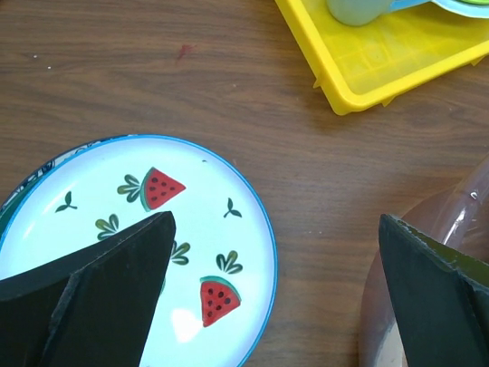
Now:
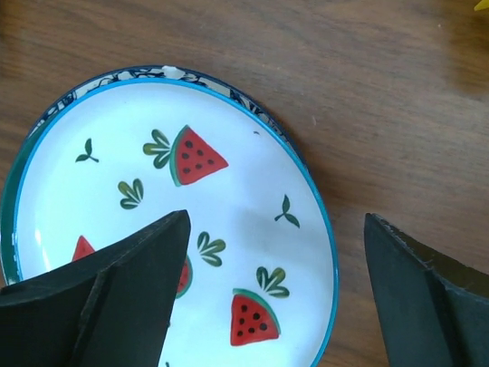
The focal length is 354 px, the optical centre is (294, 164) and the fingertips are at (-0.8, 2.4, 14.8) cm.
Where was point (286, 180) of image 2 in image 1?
[229, 187]
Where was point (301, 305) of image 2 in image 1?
[252, 273]
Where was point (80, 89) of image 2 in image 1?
[57, 159]
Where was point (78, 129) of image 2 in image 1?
[58, 186]
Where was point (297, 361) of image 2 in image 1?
[256, 318]
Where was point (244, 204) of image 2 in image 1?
[200, 212]
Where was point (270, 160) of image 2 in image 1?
[216, 177]
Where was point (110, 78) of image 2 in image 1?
[84, 147]
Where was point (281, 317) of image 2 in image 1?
[239, 287]
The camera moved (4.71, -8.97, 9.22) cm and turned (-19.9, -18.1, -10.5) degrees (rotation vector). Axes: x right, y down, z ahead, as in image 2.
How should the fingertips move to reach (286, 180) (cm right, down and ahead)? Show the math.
Same point in image 1: (229, 187)
Lens distortion: small
Corrected for the turn = (229, 187) rotated by (19.9, 18.1, 10.5) degrees = (351, 59)
Parallax in y = 59 - 180 = -121 px
Pixels from centre = 59 - 164 = -105 px
Depth = (focal length · move down - pixels from centre · move ahead) / parallax = (354 · (-8.97) - (-105) · 9.22) / (-121) = (-3175.38 - (-968.1)) / (-121) = -2207.28 / (-121) = 18.2 cm
Right of the camera = (x - centre x) · depth / focal length = (286 - 294) · 18.2 / 354 = -0.4 cm
Down from the camera = (y - centre y) · depth / focal length = (180 - 164) · 18.2 / 354 = 0.8 cm
From the fingertips = (right, down, depth) - fingertips = (-0.4, 0.8, 18.2) - (-0.8, 2.4, 14.8) = (0.4, -1.6, 3.4) cm
Between the fingers? no
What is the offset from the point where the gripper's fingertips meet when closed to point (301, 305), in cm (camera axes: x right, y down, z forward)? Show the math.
Same point in image 1: (252, 273)
Lens distortion: small
Corrected for the turn = (252, 273) rotated by (19.9, 18.1, 10.5) degrees = (357, 148)
Parallax in y = 148 - 305 = -157 px
Pixels from centre = 148 - 164 = -16 px
Depth = (focal length · move down - pixels from centre · move ahead) / parallax = (354 · (-8.97) - (-16) · 9.22) / (-157) = (-3175.38 - (-147.52)) / (-157) = -3027.86 / (-157) = 19.3 cm
Right of the camera = (x - centre x) · depth / focal length = (301 - 294) · 19.3 / 354 = 0.4 cm
Down from the camera = (y - centre y) · depth / focal length = (305 - 164) · 19.3 / 354 = 7.7 cm
From the fingertips = (right, down, depth) - fingertips = (0.4, 7.7, 19.3) - (-0.8, 2.4, 14.8) = (1.2, 5.3, 4.5) cm
Between the fingers? no
